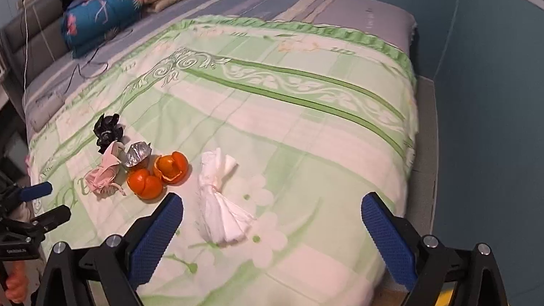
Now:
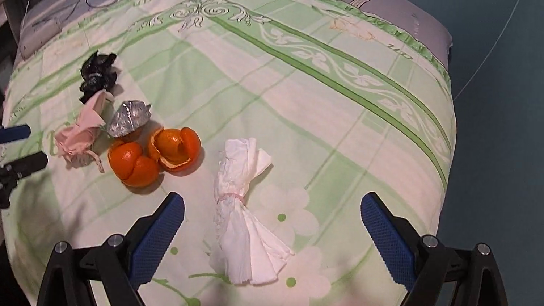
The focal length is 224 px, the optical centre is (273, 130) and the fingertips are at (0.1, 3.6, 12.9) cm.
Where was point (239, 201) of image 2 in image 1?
[212, 188]
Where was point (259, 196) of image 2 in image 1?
[230, 186]
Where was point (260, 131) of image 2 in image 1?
[227, 144]
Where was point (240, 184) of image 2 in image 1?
[212, 177]
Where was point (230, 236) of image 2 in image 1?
[208, 210]
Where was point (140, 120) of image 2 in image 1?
[145, 153]
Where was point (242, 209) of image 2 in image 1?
[215, 192]
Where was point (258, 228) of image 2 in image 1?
[227, 203]
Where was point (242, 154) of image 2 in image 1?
[212, 159]
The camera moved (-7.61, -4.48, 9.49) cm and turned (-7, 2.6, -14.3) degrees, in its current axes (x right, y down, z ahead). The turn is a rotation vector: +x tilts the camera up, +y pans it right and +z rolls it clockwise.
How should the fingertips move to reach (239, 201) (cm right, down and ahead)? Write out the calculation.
Match in image 1: (212, 188)
Lens distortion: small
Corrected for the turn = (212, 188) rotated by (7, -2.6, 14.3) degrees = (193, 143)
Disparity in y = 143 - 201 = -58 px
Pixels from centre = 143 - 130 = 13 px
Depth = (focal length × move down - pixels from centre × move ahead) / disparity = (224 × (-4.48) - 13 × 9.49) / (-58) = (-1003.52 - 123.37) / (-58) = -1126.89 / (-58) = 19.4 cm
Right of the camera ≈ -3.0 cm
Down from the camera ≈ 6.4 cm
Offset = (right, down, depth) - fingertips = (-3.0, 6.4, 19.4) - (0.1, 3.6, 12.9) = (-3.1, 2.8, 6.5) cm
Would closing now pinch that exact spot? no
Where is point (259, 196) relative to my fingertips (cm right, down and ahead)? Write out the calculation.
Match in image 1: (230, 186)
Lens distortion: small
Corrected for the turn = (230, 186) rotated by (7, -2.6, 14.3) degrees = (211, 145)
Disparity in y = 145 - 196 = -51 px
Pixels from centre = 145 - 130 = 15 px
Depth = (focal length × move down - pixels from centre × move ahead) / disparity = (224 × (-4.48) - 15 × 9.49) / (-51) = (-1003.52 - 142.35) / (-51) = -1145.87 / (-51) = 22.5 cm
Right of the camera = (x - centre x) × depth / focal length = (259 - 273) × 22.5 / 224 = -1.4 cm
Down from the camera = (y - centre y) × depth / focal length = (196 - 130) × 22.5 / 224 = 6.6 cm
Offset = (right, down, depth) - fingertips = (-1.4, 6.6, 22.5) - (0.1, 3.6, 12.9) = (-1.5, 3.0, 9.6) cm
Would closing now pinch that exact spot? no
